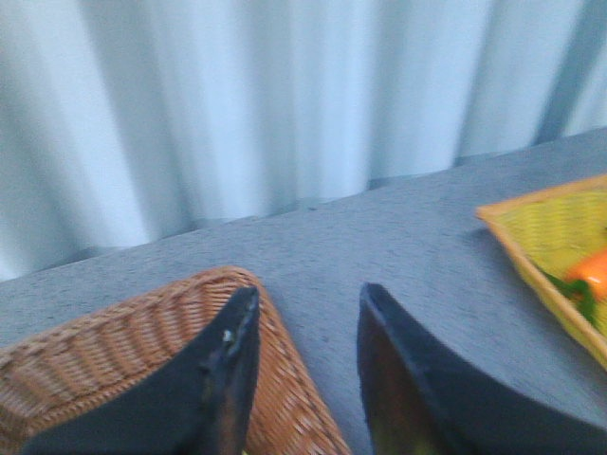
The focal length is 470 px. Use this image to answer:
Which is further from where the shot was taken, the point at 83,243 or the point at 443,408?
the point at 83,243

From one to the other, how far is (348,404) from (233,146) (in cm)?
27.8

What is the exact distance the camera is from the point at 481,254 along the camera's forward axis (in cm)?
50.6

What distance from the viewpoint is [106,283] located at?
482 millimetres

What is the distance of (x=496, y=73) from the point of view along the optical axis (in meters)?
0.596

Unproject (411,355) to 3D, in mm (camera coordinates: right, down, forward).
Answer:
(18, 24, 78)

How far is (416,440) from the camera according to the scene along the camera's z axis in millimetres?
64

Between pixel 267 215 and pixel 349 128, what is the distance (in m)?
0.146

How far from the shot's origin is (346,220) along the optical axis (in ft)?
1.821

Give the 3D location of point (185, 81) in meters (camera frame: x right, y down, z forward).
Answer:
(-0.118, -0.127, 0.469)

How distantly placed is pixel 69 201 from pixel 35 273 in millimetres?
83

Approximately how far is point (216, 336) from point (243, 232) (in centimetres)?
46.0

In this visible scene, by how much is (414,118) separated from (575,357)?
318 millimetres

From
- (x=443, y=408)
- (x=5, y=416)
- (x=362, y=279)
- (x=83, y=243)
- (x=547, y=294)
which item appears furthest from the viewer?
(x=83, y=243)

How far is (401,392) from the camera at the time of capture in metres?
0.073

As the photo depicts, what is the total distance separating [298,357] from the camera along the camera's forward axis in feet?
1.132

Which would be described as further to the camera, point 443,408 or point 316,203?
point 316,203

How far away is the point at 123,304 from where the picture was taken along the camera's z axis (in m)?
0.382

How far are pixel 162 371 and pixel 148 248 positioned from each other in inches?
18.63

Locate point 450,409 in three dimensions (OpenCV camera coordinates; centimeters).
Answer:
(1.9, 2.6, 6.1)

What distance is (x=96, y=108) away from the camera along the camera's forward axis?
413mm

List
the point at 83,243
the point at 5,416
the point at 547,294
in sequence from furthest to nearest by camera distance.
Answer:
the point at 83,243 > the point at 547,294 > the point at 5,416
